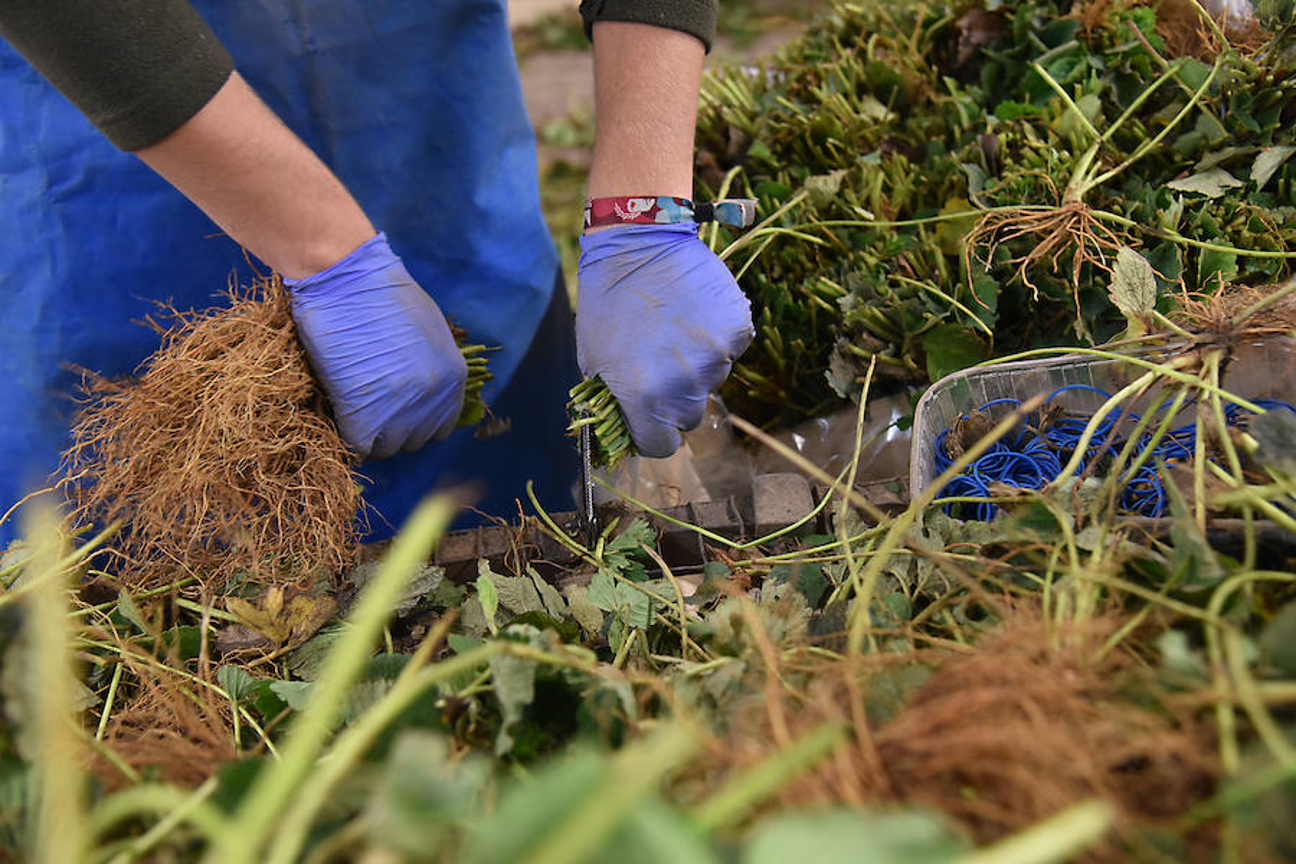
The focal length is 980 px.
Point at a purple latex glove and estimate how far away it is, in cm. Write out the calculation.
Pixel: (657, 327)
Opposite edges: (642, 226), (674, 451)
Size in the image = √((674 − 642)² + (451 − 226)²) = 227 px
Actual size ≈ 12.9 cm
Distance = focal length × actual size ÷ size in the image = 980 × 12.9 ÷ 227 = 55.7 cm
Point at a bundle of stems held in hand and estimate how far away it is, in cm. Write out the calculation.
Pixel: (599, 422)
Opposite edges: (582, 382), (618, 462)
Size in the image = √((618 − 582)² + (462 − 382)²) = 88 px
Actual size ≈ 5.0 cm
Distance = focal length × actual size ÷ size in the image = 980 × 5.0 ÷ 88 = 55.7 cm
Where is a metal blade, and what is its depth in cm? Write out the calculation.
Pixel: (588, 490)
Opposite edges: (583, 426), (591, 545)
Size in the image = √((591 − 583)² + (545 − 426)²) = 119 px
Actual size ≈ 6.0 cm
Distance = focal length × actual size ÷ size in the image = 980 × 6.0 ÷ 119 = 49.4 cm
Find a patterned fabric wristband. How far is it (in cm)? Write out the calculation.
Pixel: (667, 210)
Opposite edges: (585, 210), (755, 210)
Size in the image = 755 − 585 = 170 px
Actual size ≈ 10.0 cm
Distance = focal length × actual size ÷ size in the image = 980 × 10.0 ÷ 170 = 57.6 cm
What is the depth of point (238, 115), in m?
0.48
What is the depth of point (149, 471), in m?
0.48
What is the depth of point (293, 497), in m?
0.48
